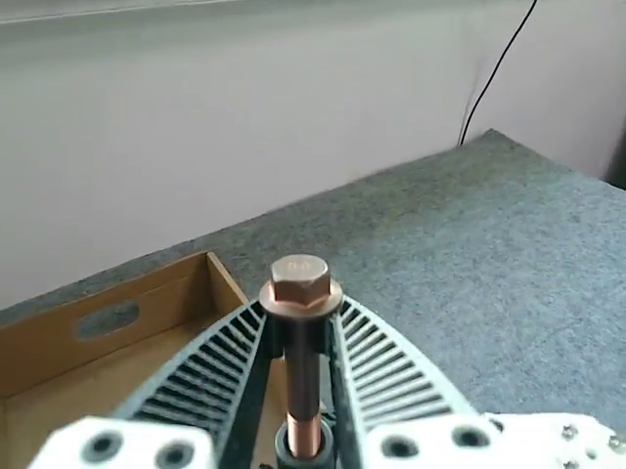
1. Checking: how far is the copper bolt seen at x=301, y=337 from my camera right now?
~11 cm.
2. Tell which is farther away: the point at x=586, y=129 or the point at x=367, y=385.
The point at x=586, y=129.
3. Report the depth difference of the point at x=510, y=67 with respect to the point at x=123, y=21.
~28 cm.
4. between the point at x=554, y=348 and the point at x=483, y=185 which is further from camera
The point at x=483, y=185.
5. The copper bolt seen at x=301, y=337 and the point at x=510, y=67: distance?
~64 cm.
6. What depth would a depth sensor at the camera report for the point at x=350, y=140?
~54 cm.
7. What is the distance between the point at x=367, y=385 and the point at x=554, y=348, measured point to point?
~35 cm.
